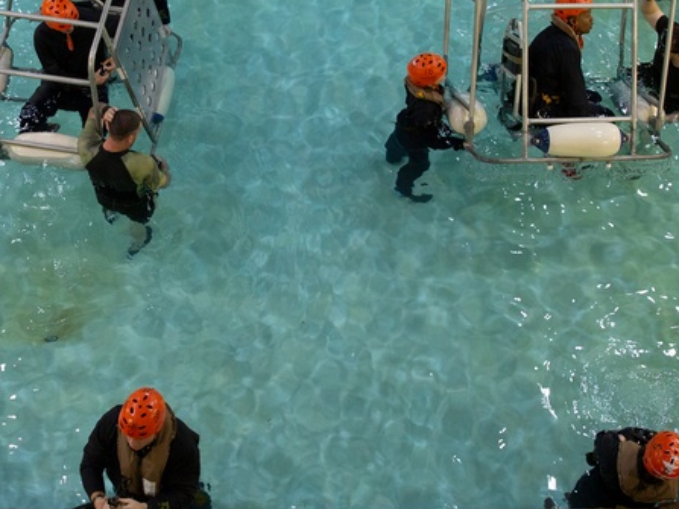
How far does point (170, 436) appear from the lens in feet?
17.5

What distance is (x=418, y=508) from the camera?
6.58 metres

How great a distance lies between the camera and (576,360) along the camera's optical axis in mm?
7194

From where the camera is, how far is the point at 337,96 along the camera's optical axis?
843cm

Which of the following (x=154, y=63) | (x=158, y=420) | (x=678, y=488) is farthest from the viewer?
(x=154, y=63)

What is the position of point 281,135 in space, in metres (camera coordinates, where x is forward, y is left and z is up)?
(8.18, 0.51, 1.04)

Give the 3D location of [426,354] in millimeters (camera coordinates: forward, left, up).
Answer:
(7168, -624, -730)

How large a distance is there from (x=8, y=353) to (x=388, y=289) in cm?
292

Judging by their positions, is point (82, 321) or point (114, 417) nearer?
point (114, 417)

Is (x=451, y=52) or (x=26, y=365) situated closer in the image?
(x=26, y=365)

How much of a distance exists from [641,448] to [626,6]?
10.3 feet

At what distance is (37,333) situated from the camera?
7.04 metres

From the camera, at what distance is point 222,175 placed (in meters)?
7.90

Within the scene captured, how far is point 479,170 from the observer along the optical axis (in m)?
8.02

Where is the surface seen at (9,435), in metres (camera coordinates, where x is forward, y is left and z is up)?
(6.62, 2.34, -1.28)

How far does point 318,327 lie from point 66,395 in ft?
6.32

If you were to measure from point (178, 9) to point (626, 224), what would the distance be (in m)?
4.51

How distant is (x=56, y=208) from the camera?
7584 millimetres

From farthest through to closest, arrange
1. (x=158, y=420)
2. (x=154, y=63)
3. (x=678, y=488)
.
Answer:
(x=154, y=63) > (x=678, y=488) > (x=158, y=420)

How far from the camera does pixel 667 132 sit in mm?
8326

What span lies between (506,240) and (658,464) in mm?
2447

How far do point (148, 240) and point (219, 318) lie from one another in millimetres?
909

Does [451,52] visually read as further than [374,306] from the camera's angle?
Yes
